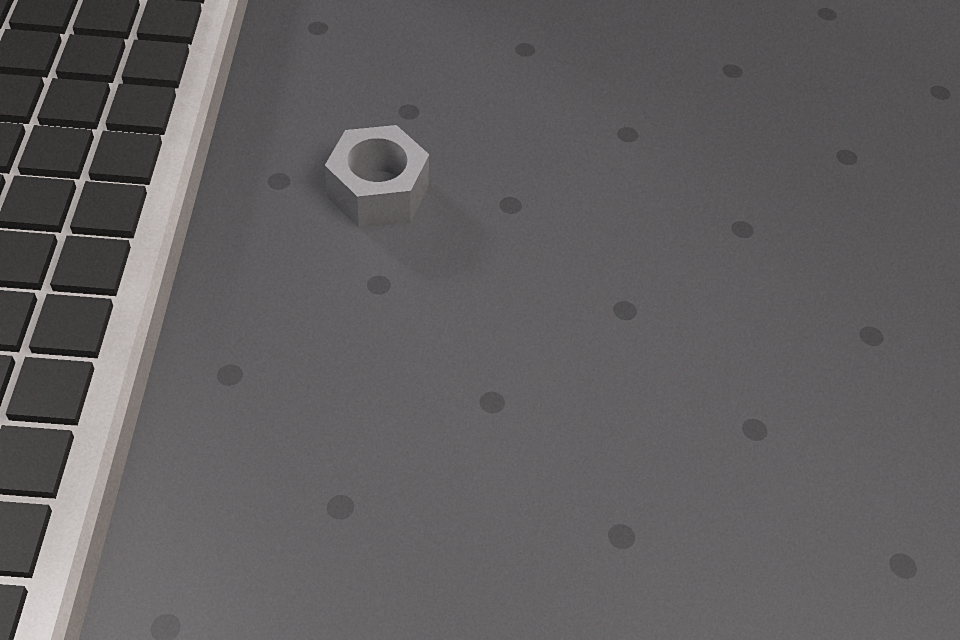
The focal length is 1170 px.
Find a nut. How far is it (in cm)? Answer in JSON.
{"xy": [377, 157], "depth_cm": 34.0}
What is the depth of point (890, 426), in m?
0.303
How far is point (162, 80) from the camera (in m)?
0.338
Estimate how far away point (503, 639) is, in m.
0.264
